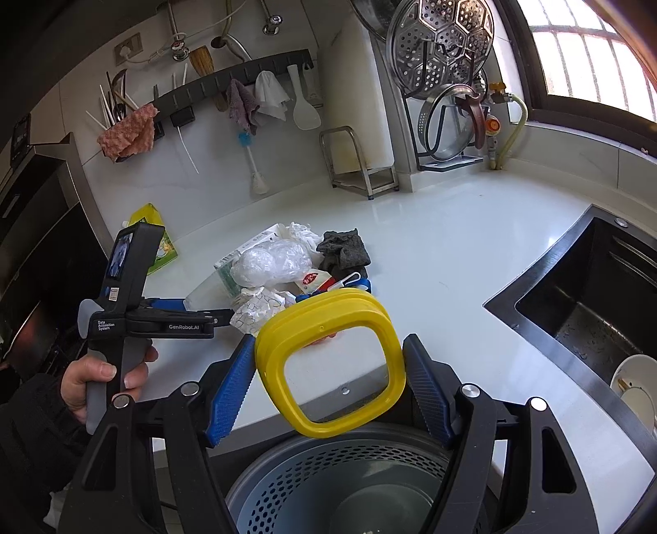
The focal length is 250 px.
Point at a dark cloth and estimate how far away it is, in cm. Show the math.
Pixel: (345, 247)
Edge pixels: (323, 256), (367, 252)
Apparent size = √((367 - 323)² + (256 - 252)²) = 44 px
True size ≈ 5.1 cm
Distance from the camera = focal length × true size / apparent size = 250 × 5.1 / 44 = 29.0 cm
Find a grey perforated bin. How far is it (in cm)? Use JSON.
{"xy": [329, 485], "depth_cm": 27.2}
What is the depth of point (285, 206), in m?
0.669
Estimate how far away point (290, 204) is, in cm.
66.3
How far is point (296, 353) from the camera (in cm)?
22.8
